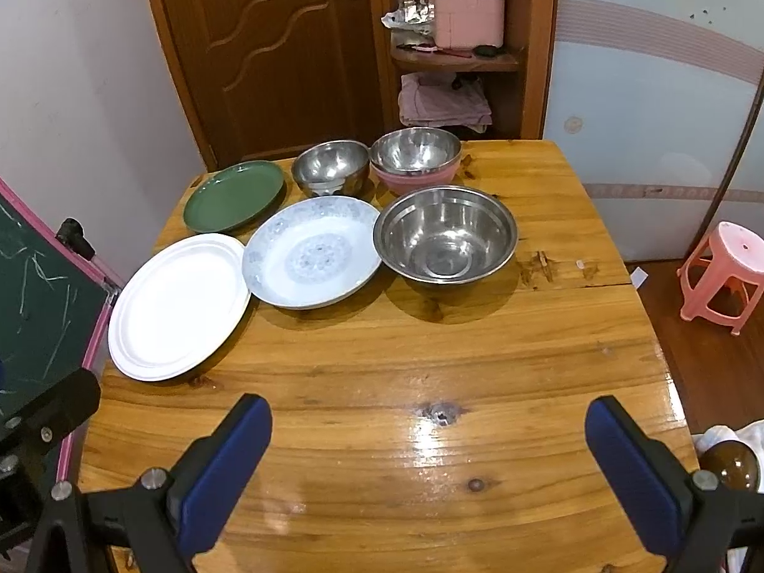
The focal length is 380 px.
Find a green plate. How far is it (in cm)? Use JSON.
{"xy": [234, 195], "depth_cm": 53.7}
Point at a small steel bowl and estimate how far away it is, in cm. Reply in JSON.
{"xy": [331, 168], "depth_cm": 51.3}
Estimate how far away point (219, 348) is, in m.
0.37
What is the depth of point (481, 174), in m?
0.55
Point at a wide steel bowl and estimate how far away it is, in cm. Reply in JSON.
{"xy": [444, 234], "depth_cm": 45.0}
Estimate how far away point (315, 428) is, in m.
0.32
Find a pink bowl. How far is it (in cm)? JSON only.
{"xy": [415, 183], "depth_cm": 45.7}
